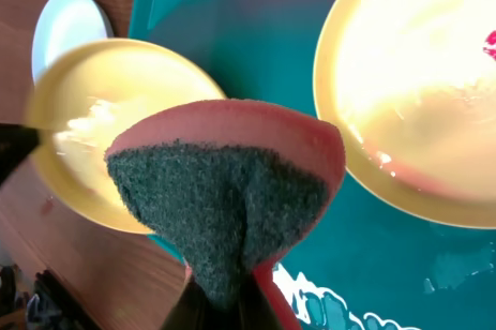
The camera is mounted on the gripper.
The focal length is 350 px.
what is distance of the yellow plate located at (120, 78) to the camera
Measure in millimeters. around 280 millimeters
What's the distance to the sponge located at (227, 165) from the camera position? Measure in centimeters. around 7.3 centimeters
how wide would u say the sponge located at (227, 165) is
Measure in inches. around 1.7 inches
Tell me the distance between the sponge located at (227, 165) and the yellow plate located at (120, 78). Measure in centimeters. around 23.2 centimeters
